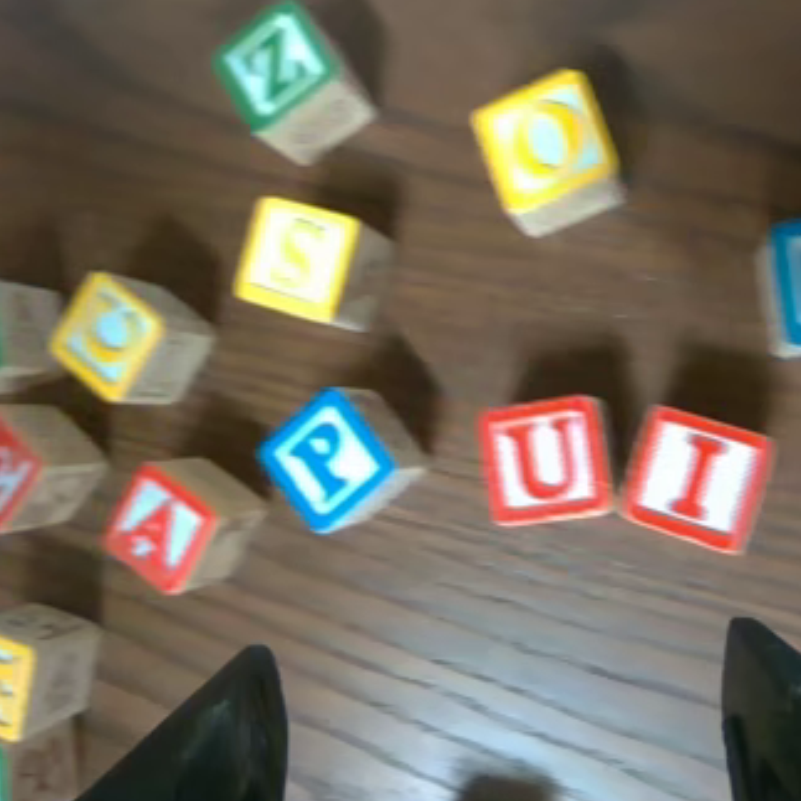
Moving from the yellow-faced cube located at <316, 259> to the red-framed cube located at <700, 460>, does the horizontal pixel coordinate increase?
yes
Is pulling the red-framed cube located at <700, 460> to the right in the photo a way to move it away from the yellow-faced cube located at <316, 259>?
yes
